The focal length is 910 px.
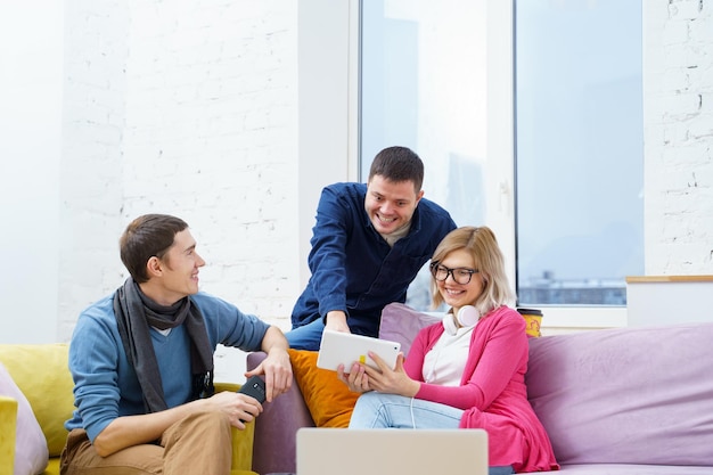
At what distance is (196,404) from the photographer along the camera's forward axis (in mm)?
2406

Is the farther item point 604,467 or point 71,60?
point 71,60

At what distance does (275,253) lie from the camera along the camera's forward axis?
4273 mm

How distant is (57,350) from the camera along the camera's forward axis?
2.89 metres

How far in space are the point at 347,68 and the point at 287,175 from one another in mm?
617

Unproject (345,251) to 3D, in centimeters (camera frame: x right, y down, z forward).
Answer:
(-4, 5, 307)

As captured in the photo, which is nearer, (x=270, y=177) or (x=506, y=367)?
(x=506, y=367)

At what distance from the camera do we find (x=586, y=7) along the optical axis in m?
3.97

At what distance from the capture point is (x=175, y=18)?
462 cm

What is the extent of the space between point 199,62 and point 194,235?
0.86 m

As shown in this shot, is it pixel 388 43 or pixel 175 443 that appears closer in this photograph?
pixel 175 443

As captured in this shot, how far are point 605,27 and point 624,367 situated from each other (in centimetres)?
182

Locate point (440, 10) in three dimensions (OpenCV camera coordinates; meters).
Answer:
(0.40, -1.08, 4.35)

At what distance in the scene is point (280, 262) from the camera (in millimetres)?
4254

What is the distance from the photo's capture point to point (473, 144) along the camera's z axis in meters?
4.23

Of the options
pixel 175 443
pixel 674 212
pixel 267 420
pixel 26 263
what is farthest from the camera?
pixel 26 263

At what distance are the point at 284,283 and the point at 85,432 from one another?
186 centimetres

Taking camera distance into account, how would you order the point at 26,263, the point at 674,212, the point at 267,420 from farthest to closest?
1. the point at 26,263
2. the point at 674,212
3. the point at 267,420

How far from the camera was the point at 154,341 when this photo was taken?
2586 millimetres

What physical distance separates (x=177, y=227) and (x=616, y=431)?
4.49ft

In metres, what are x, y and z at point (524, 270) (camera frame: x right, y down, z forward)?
(0.75, 0.15, 4.05)

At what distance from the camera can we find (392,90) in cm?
447

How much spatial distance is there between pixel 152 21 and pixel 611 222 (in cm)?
251
